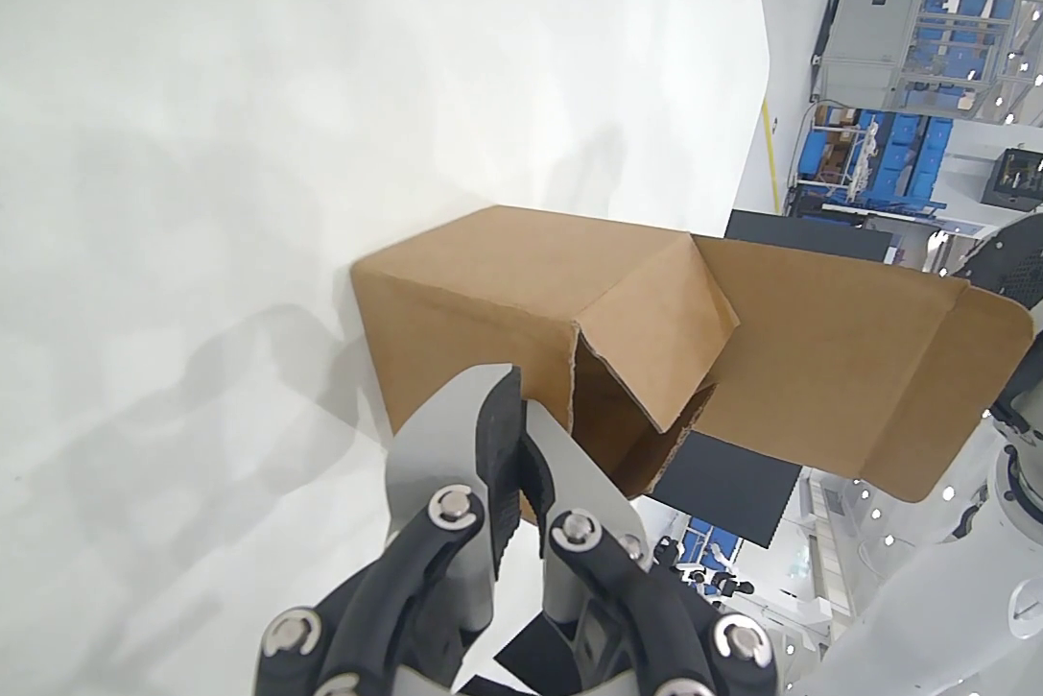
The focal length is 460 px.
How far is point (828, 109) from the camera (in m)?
5.610
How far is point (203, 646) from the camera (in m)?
0.142
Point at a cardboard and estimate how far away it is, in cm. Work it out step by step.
Location: (853, 370)
Edge pixels: (362, 317), (981, 415)
Span in the image = √((981 - 362)² + (415 - 317)²) = 627 px
Actual span ≈ 20.0 cm
Depth = focal length · actual span / span in the image = 460 · 20.0 / 627 = 14.7 cm
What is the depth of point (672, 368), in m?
0.132
